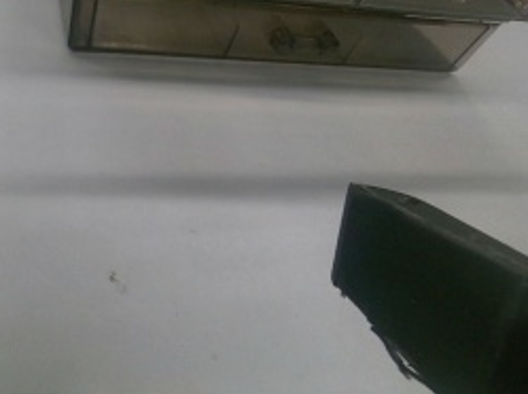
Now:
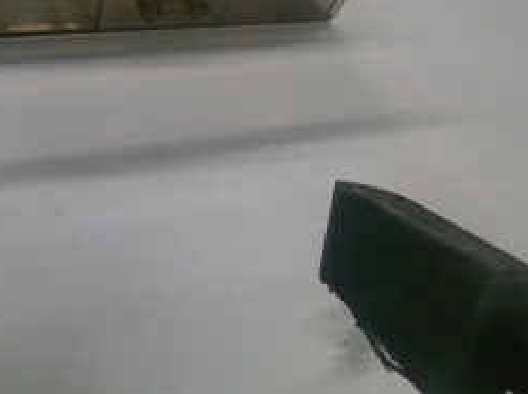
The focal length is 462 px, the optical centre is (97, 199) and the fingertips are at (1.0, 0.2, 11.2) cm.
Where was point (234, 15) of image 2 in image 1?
[359, 57]
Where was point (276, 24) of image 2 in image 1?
[399, 70]
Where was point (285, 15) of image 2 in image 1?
[409, 62]
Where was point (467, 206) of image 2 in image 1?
out of view
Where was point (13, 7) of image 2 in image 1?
[152, 27]
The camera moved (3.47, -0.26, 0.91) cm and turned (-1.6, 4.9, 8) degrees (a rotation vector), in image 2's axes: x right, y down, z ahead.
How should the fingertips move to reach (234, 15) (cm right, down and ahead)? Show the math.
In image 1: (359, 57)
Lens distortion: small
Without the rotation = (359, 57) rotated by (1.6, -4.9, -8) degrees = (289, 18)
Shift in x = 289 − 234 = 55 px
Pixels from centre = 289 − 97 = 192 px
Depth = (focal length × move right − pixels from centre × move ahead) / shift = (462 × 3.47 − 192 × 0.91) / 55 = (1603.14 − 174.72) / 55 = 1428.42 / 55 = 26.0 cm
Right of the camera = (x − centre x) × depth / focal length = (234 − 97) × 26.0 / 462 = 7.7 cm
Down from the camera = (y − centre y) × depth / focal length = (15 − 199) × 26.0 / 462 = -10.4 cm
Offset = (right, down, depth) − fingertips = (7.7, -10.4, 26.0) − (1.0, 0.2, 11.2) = (6.7, -10.6, 14.8) cm
Would the fingertips close on that exact spot? no
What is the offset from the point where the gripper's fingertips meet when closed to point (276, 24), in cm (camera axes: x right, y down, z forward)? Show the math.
In image 1: (399, 70)
Lens distortion: small
Without the rotation = (399, 70) rotated by (1.6, -4.9, -8) degrees = (328, 26)
Shift in x = 328 − 276 = 52 px
Pixels from centre = 328 − 97 = 231 px
Depth = (focal length × move right − pixels from centre × move ahead) / shift = (462 × 3.47 − 231 × 0.91) / 52 = (1603.14 − 210.21) / 52 = 1392.93 / 52 = 26.8 cm
Right of the camera = (x − centre x) × depth / focal length = (276 − 97) × 26.8 / 462 = 10.4 cm
Down from the camera = (y − centre y) × depth / focal length = (24 − 199) × 26.8 / 462 = -10.2 cm
Offset = (right, down, depth) − fingertips = (10.4, -10.2, 26.8) − (1.0, 0.2, 11.2) = (9.4, -10.4, 15.6) cm
Would the fingertips close on that exact spot? no
